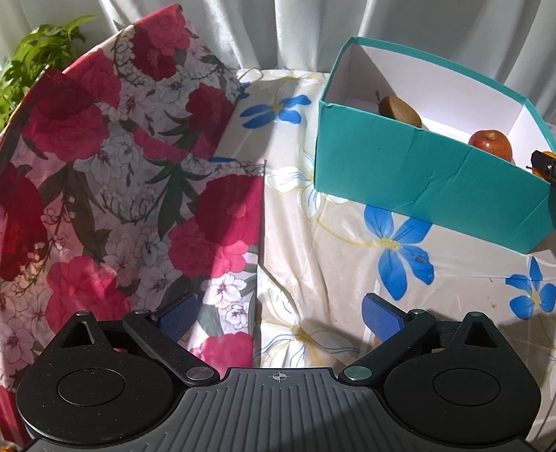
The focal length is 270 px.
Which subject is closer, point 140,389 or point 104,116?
point 140,389

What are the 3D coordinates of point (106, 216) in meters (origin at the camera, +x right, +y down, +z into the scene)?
(-0.150, -0.009, 0.201)

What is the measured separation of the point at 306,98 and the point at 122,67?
0.866 feet

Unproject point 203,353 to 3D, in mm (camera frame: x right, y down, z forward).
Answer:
(-62, 105, 199)

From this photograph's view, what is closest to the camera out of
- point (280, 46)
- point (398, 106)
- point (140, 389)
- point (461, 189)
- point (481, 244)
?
point (140, 389)

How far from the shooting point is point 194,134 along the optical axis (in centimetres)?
30.0

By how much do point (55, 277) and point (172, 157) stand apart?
0.600 feet

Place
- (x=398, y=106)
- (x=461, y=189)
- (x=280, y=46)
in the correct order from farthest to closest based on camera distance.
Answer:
(x=280, y=46)
(x=398, y=106)
(x=461, y=189)

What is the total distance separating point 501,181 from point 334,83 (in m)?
0.189

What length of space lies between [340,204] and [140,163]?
21.4 centimetres

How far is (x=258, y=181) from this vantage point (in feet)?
0.960

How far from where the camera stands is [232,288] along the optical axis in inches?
8.99

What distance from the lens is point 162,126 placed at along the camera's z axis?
10.67 inches

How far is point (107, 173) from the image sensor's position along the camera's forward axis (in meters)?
0.206

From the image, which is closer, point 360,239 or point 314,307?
point 314,307

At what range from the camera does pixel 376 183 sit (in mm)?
240

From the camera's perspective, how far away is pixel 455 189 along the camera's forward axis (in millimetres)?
202

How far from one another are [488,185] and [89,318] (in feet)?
0.928

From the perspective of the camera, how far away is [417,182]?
0.711ft

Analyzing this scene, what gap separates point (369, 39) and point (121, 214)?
36.8 cm

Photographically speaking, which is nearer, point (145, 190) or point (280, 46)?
point (145, 190)

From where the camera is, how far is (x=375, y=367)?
0.206 ft

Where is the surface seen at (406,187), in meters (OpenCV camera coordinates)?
(0.119, -0.036, 0.228)
